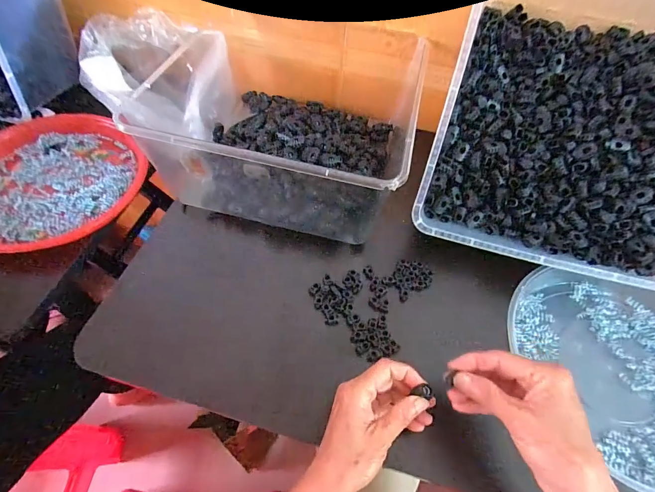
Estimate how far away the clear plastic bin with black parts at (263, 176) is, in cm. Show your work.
Edges: (122, 129), (427, 44)
Physical size ≈ 44.4 cm
Size in the image = √((427 − 122)² + (129 − 44)²) = 317 px
Focal length ≈ 350 px
Depth = focal length × physical size ÷ size in the image = 350 × 44.4 ÷ 317 = 49.0 cm
